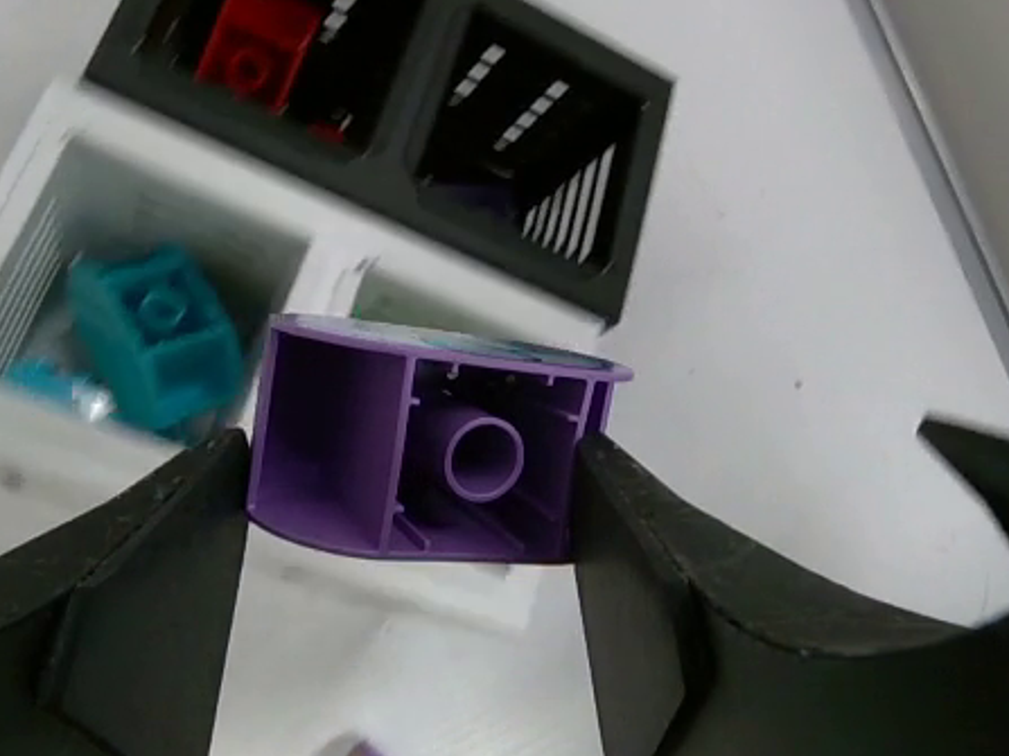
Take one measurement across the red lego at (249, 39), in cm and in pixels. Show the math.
Physical size ≈ 3.2 cm
Endpoints: (215, 25), (300, 60)
Apparent size = sqrt((300 - 215)^2 + (60 - 25)^2) = 92 px
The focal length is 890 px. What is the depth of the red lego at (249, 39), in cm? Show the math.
Distance from the camera = focal length * physical size / apparent size = 890 * 3.2 / 92 = 31.0 cm
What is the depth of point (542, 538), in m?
0.140
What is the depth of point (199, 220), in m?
0.274
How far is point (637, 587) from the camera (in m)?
0.094
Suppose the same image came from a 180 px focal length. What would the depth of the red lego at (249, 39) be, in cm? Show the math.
Distance from the camera = focal length * physical size / apparent size = 180 * 3.2 / 92 = 6.3 cm
